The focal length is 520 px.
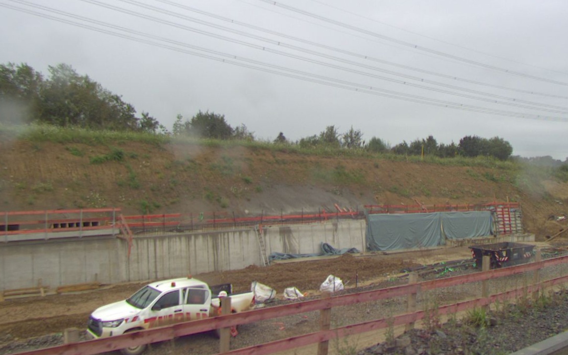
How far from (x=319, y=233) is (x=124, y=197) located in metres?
14.0

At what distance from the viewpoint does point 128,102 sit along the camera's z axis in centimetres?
5747

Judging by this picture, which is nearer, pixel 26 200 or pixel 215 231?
pixel 26 200

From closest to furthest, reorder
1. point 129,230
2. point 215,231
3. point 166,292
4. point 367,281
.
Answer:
point 166,292
point 367,281
point 129,230
point 215,231

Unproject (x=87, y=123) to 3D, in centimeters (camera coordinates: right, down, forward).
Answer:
(-1737, -455, 4725)

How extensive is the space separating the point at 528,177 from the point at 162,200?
54.1m

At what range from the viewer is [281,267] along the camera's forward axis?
29640 millimetres

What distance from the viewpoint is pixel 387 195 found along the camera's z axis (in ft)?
159

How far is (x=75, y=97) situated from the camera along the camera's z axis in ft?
164

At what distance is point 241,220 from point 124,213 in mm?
7889

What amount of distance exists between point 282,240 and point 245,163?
9334 millimetres

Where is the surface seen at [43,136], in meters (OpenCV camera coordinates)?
(-16.33, -2.65, 36.51)

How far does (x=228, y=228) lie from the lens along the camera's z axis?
34356 mm

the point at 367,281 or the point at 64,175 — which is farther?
the point at 64,175

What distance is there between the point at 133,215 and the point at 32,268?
5.97m

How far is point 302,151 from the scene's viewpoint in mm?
49339

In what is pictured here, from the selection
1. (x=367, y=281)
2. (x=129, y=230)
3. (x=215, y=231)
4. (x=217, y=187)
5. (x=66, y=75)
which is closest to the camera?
(x=367, y=281)

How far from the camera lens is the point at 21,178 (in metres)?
32.1

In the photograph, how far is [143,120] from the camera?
57.3m

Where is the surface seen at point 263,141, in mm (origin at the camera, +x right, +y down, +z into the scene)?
(-1794, -3202, 48704)

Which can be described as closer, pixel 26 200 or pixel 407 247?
pixel 26 200

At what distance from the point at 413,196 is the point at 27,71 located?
38.3 metres

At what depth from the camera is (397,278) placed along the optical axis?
25816mm
